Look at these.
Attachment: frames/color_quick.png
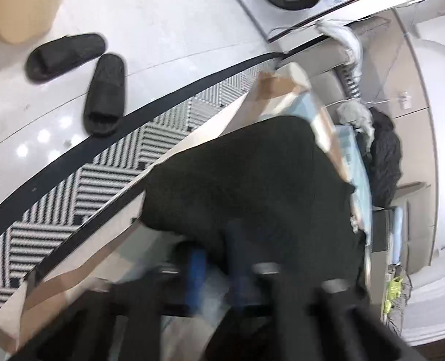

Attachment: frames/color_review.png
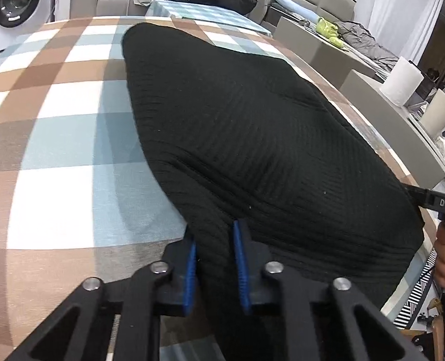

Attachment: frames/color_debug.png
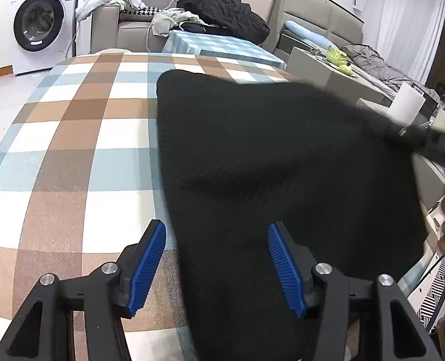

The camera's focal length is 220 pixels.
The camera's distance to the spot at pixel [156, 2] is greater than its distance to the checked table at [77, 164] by 148.1 centimeters.
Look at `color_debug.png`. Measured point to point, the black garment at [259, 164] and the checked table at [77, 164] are 21.0 centimeters apart.
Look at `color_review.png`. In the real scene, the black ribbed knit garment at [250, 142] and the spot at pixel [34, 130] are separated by 20.8 centimeters, point to point.
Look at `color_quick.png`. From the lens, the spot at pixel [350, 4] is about 119.2 centimeters away.
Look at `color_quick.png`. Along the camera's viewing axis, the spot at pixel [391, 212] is 247.5 centimeters out.
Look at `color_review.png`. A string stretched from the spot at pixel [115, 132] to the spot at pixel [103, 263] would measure 12.4 centimeters.
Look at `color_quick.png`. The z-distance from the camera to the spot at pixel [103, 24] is 67.7 centimeters.
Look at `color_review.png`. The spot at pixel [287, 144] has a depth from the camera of 19.0 centimeters.
